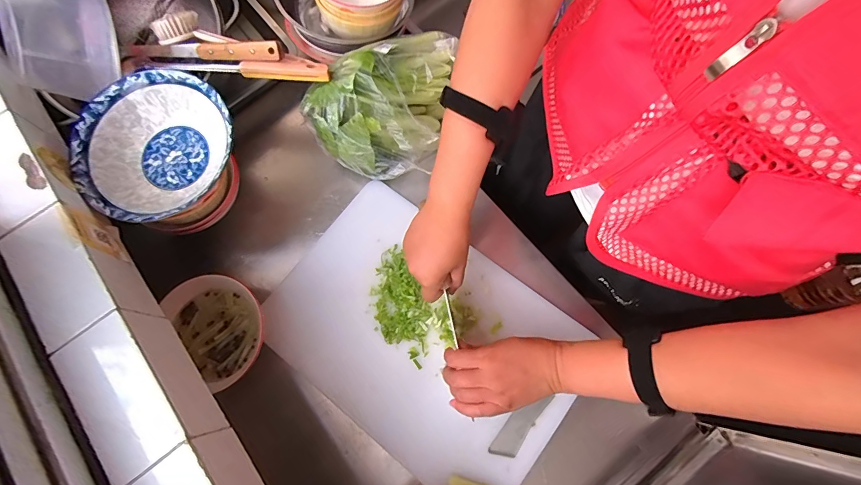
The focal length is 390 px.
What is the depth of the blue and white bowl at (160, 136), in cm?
50.6
